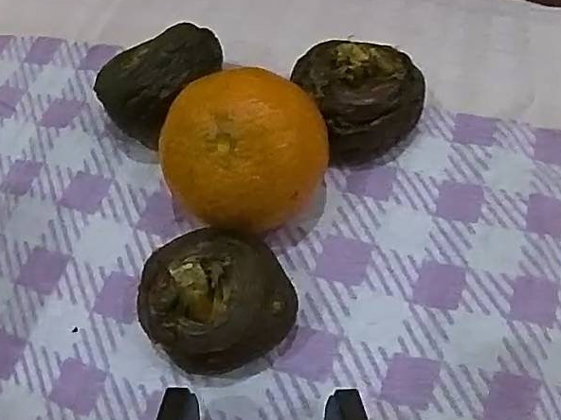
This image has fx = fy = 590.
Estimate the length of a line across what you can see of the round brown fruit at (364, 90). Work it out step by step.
True span ≈ 3.4 cm
Endpoints: (339, 39), (392, 147)
Span in pixels = √((392 - 339)² + (147 - 39)²) = 120 px
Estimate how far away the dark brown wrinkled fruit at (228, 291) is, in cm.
13.6
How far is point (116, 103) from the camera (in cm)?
15.5
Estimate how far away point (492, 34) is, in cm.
18.5
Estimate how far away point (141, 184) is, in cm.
16.8
